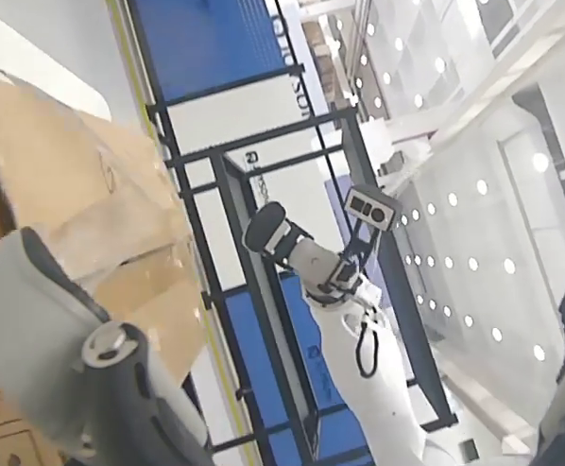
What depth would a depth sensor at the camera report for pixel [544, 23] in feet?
13.9ft

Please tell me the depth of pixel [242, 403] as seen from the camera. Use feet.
11.2ft

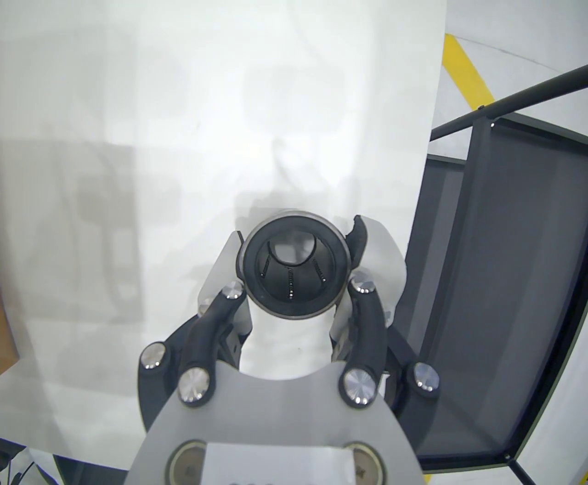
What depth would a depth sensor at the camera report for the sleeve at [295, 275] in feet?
0.4ft

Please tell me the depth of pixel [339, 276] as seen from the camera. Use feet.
0.3ft

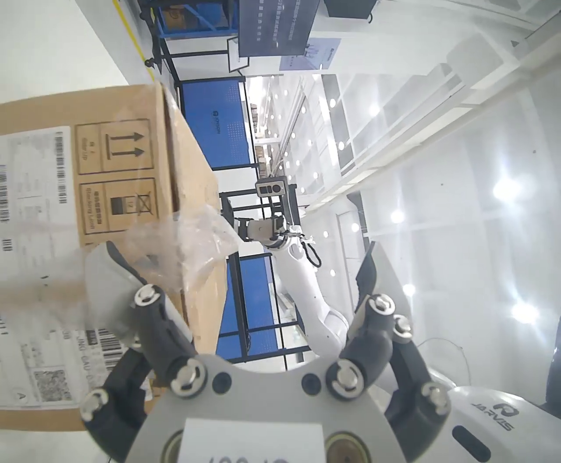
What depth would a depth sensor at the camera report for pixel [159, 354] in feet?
0.2ft

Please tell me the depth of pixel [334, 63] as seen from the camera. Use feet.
10.5ft

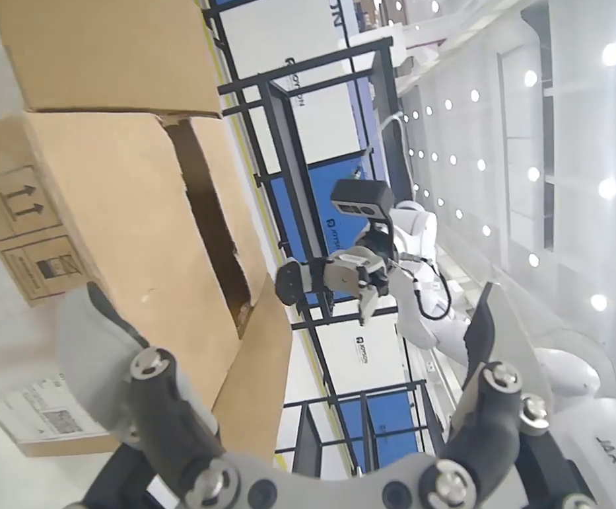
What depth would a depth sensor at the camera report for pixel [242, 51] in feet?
9.3ft

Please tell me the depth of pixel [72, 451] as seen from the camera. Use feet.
0.8ft

